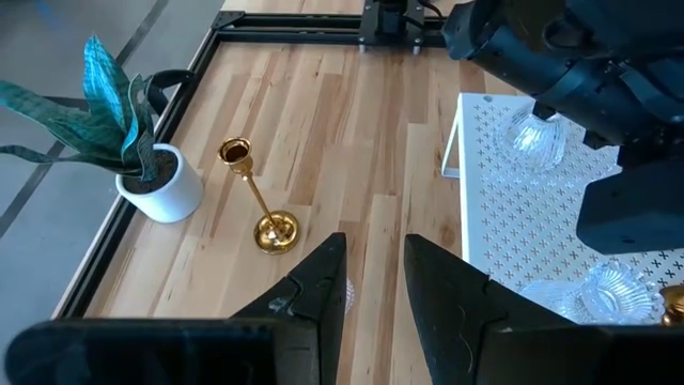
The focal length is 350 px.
Tell me the distance between the camera and the spot at pixel <191, 41>. -> 227.7 cm.
Check whether the distance from the camera to the spot at pixel <339, 194> exceeds 80 cm. Yes or no? -> No.
Given the spot at pixel <438, 74> and the spot at pixel <109, 183>, return the one closer to the camera. -> The spot at pixel <438, 74>.
